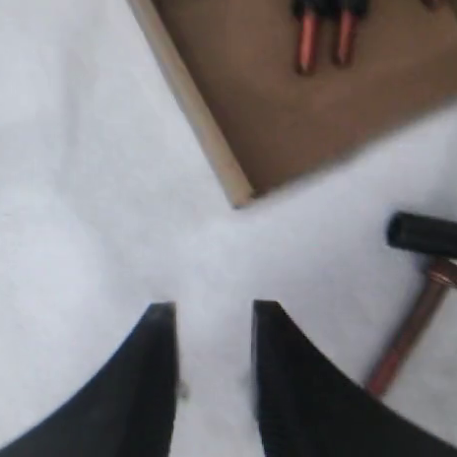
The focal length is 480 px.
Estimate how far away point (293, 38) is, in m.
0.256
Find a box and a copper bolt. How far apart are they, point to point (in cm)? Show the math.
Box: pixel (271, 124), depth ≈ 24.8 cm
Copper bolt: pixel (305, 57), depth ≈ 25.1 cm
Offset in the image plane ≈ 3.9 cm
Depth offset = 25.1 - 24.8 = 0.3 cm
Distance = sqrt(offset in the image plane^2 + depth offset^2) = sqrt(3.9^2 + 0.3^2) = 3.9 cm
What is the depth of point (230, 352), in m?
0.233
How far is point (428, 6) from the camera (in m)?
0.260
